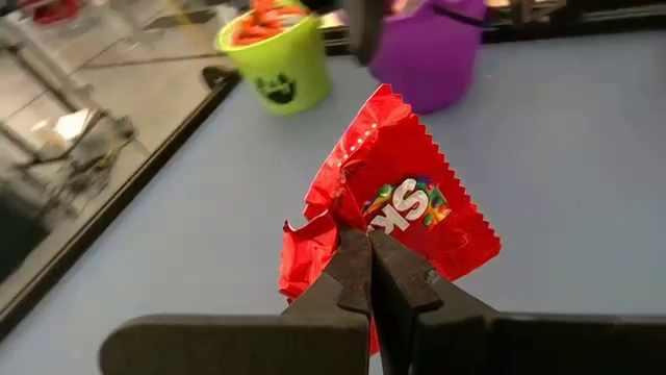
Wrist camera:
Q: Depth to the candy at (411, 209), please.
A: Its depth is about 13.2 centimeters.
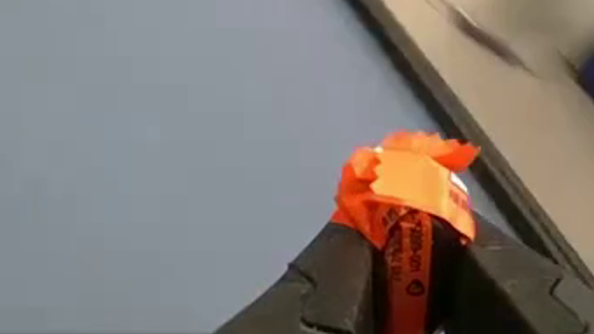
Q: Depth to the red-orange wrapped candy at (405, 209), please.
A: Its depth is about 8.7 centimeters.
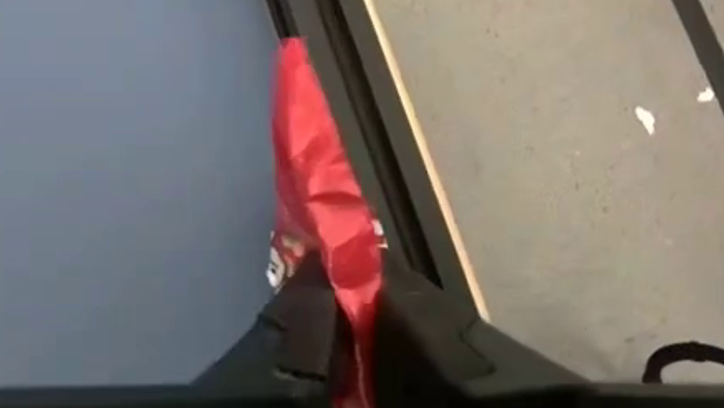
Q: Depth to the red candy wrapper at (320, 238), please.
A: Its depth is about 8.5 centimeters.
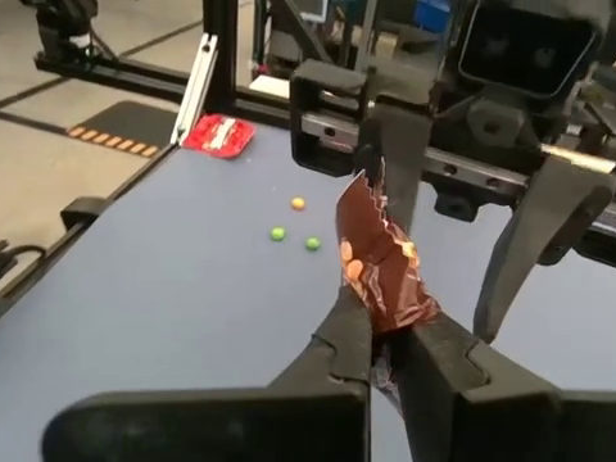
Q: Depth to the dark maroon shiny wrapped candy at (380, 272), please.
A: Its depth is about 9.5 centimeters.
